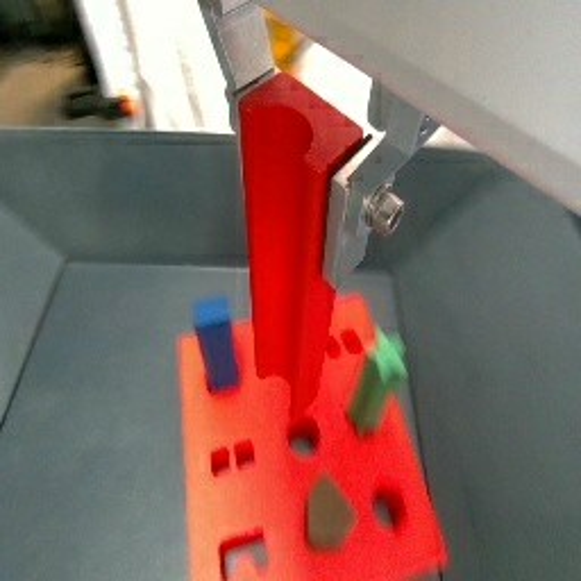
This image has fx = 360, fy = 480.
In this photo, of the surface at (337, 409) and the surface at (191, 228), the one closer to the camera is the surface at (337, 409).
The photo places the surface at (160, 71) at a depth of 50.2 cm.
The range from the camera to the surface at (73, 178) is 44.5 cm.
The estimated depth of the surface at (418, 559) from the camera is 31.9 cm.
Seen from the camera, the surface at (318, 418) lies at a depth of 37.6 cm.
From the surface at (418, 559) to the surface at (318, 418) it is 13.1 cm.
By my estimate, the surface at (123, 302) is 49.6 cm from the camera.
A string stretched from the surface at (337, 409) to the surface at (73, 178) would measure 38.7 cm.
